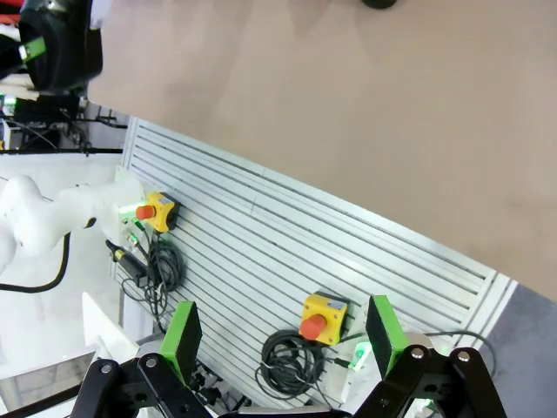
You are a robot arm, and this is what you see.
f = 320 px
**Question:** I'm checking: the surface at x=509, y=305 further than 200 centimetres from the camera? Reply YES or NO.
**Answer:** NO

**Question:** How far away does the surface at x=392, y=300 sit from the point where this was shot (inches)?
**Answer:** 21.1 inches

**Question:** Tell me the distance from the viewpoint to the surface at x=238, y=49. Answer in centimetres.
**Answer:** 48.0 centimetres

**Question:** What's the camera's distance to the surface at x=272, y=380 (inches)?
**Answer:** 26.0 inches

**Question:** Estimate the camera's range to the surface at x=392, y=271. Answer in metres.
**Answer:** 0.533 metres

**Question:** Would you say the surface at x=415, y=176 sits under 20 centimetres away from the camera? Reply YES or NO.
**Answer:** NO

